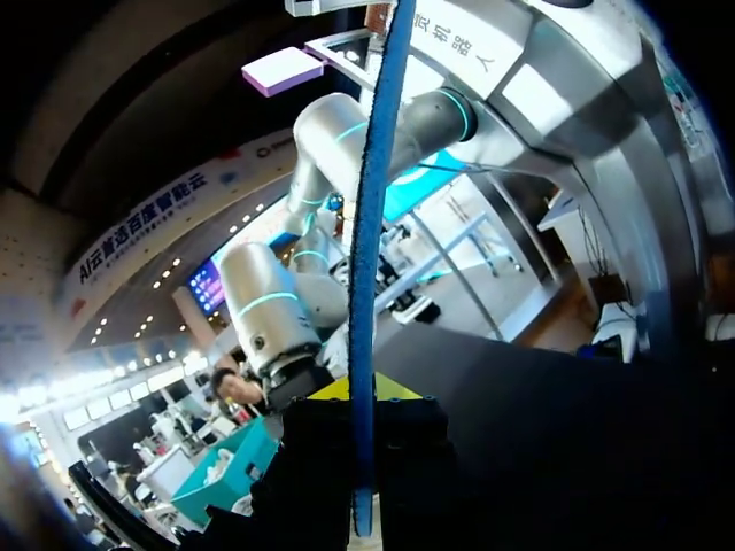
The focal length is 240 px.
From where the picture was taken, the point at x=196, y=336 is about six hundred eighteen centimetres away.
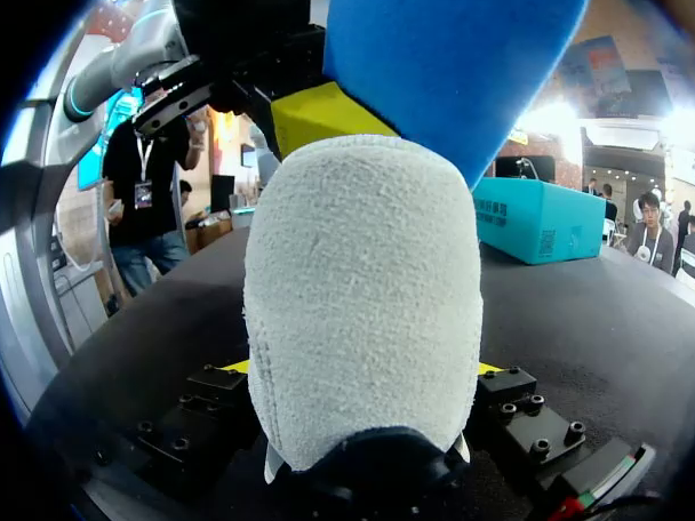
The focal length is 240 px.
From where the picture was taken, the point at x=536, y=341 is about fifteen centimetres away.
